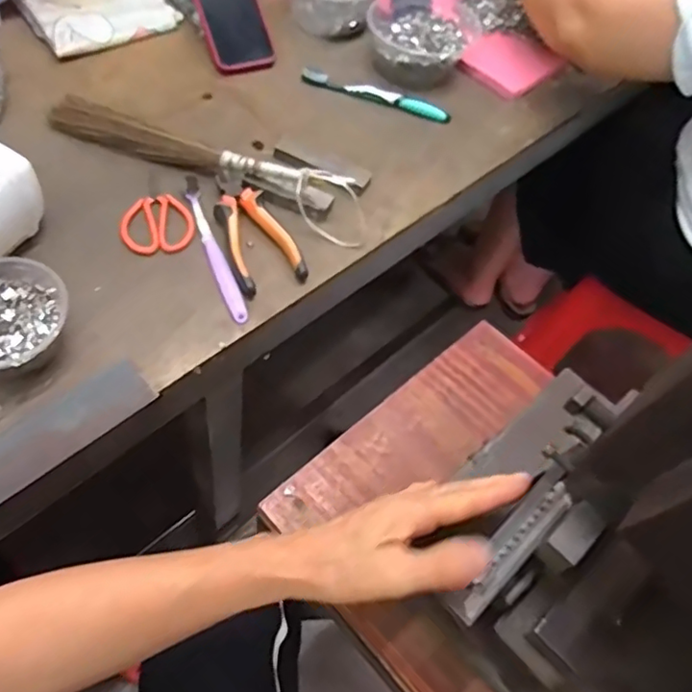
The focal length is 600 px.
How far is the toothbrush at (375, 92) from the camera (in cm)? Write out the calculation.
Edges: (301, 72), (450, 117)
Actual size across the view: about 18.7 cm
Size in pixels = sqrt((450 - 301)^2 + (117 - 72)^2) = 156 px
Depth = focal length * actual size / size in pixels = 600 * 18.7 / 156 = 71.9 cm
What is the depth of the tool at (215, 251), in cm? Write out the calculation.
Edges: (186, 177), (244, 323)
Actual size across the view: about 15.3 cm
Size in pixels = sqrt((244 - 186)^2 + (323 - 177)^2) = 157 px
Depth = focal length * actual size / size in pixels = 600 * 15.3 / 157 = 58.5 cm
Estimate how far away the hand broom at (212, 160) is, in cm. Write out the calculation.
Edges: (64, 96), (363, 220)
Actual size across the view: about 34.0 cm
Size in pixels = sqrt((363 - 64)^2 + (220 - 96)^2) = 324 px
Depth = focal length * actual size / size in pixels = 600 * 34.0 / 324 = 63.0 cm
